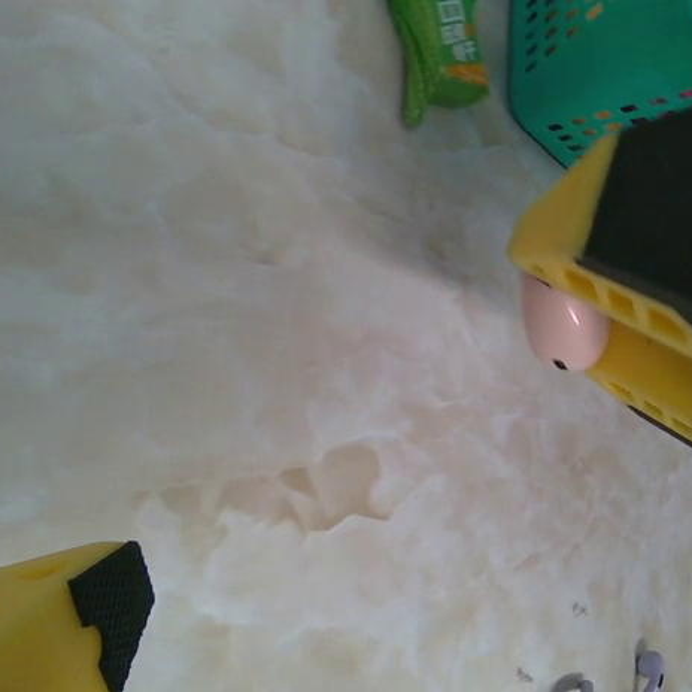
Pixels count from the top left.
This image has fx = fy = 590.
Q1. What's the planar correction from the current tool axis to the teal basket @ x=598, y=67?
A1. Right 7.3 cm, up 7.6 cm.

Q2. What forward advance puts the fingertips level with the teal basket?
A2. Approx. 22.6 cm.

